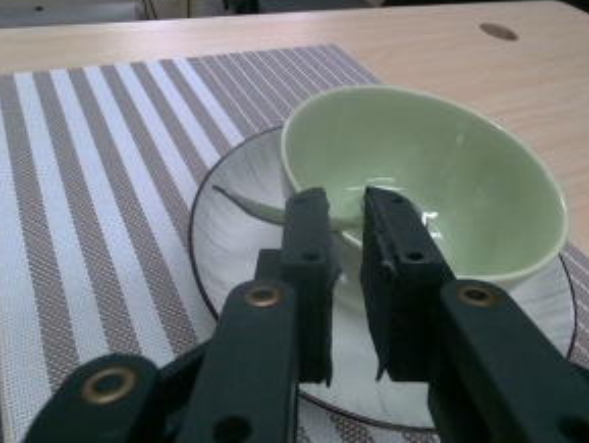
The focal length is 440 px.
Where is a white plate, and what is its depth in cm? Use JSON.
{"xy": [231, 235], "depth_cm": 22.0}
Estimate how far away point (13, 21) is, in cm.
161.9
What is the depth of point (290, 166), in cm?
18.5
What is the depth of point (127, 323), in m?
0.19
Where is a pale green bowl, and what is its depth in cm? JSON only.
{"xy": [371, 135], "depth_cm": 23.3}
